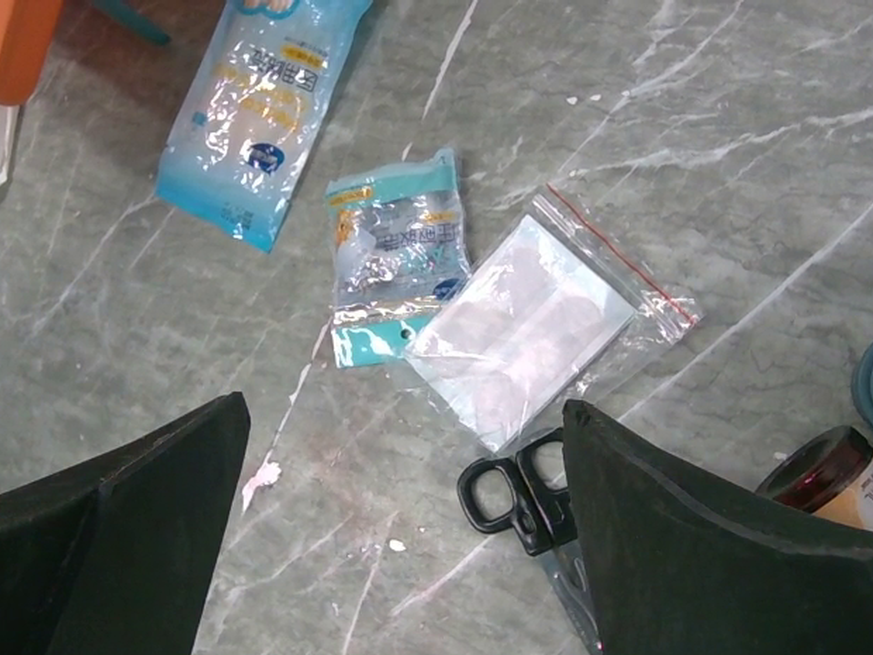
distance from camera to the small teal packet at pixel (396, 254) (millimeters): 297
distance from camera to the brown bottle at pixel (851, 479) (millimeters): 197
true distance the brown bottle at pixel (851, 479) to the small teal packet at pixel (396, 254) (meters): 0.202
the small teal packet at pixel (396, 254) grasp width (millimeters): 67
